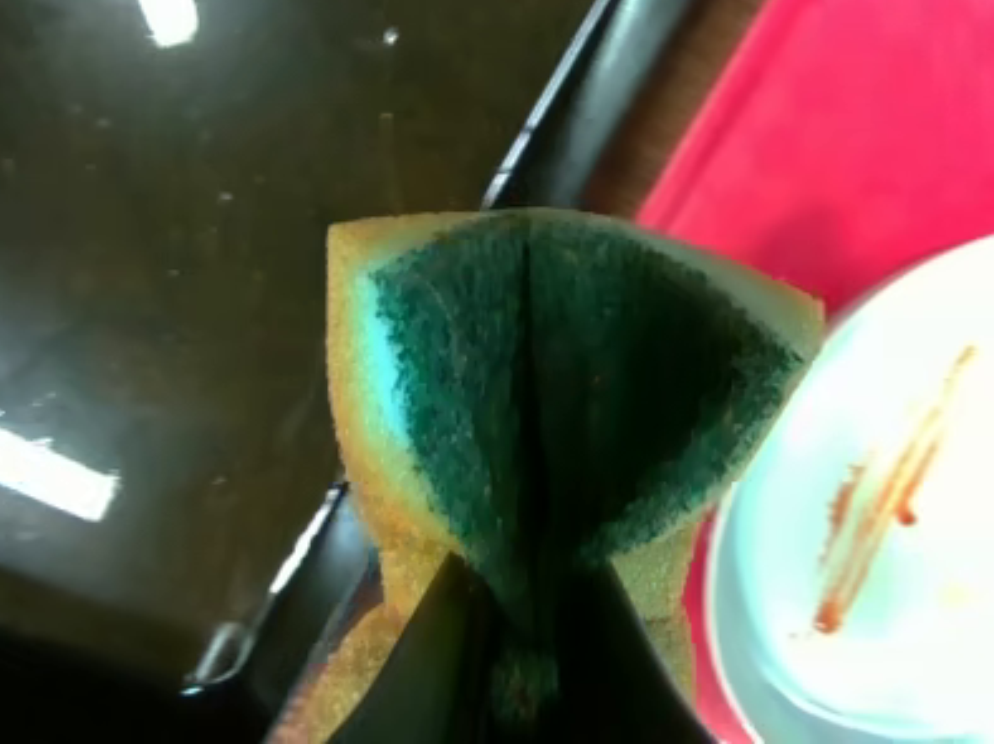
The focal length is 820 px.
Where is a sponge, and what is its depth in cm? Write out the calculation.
Position in the image: (566, 356)
Endpoints: (575, 213), (575, 571)
Apparent size = 571 - 213 = 358 px
True size ≈ 3.7 cm
Depth = focal length · true size / apparent size = 820 · 3.7 / 358 = 8.5 cm
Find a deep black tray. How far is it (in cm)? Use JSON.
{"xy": [39, 187], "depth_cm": 18.7}
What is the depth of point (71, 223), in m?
0.190
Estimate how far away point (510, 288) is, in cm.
8.5
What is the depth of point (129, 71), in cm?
18.4
